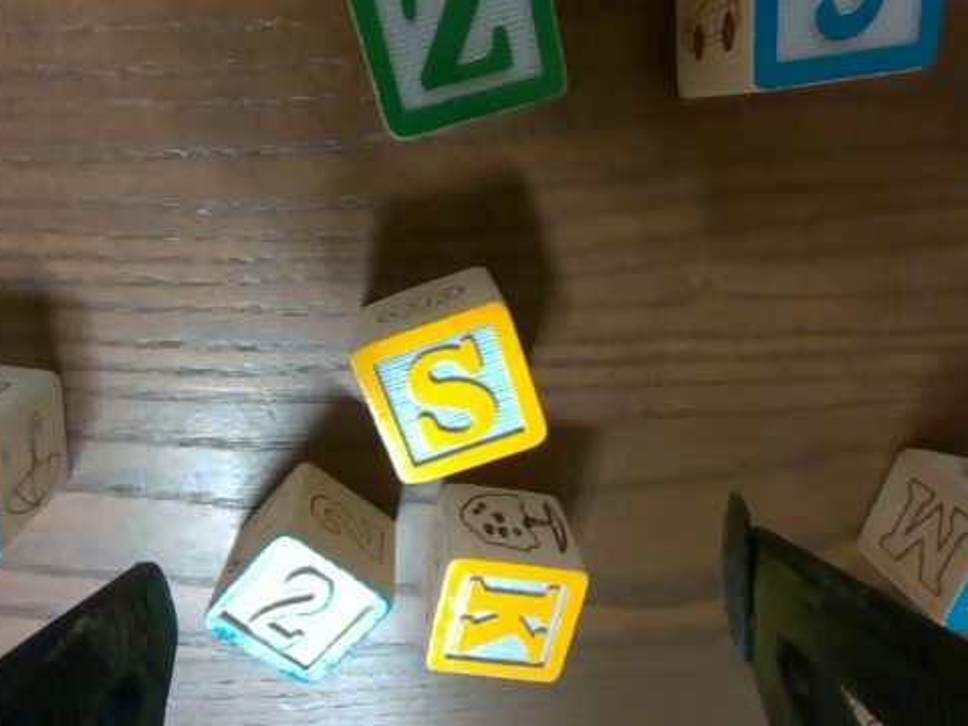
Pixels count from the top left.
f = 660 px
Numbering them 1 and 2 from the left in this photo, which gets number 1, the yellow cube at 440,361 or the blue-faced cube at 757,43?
The yellow cube.
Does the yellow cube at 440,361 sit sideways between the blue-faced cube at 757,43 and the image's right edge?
No.
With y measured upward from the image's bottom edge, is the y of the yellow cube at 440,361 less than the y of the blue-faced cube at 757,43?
Yes.
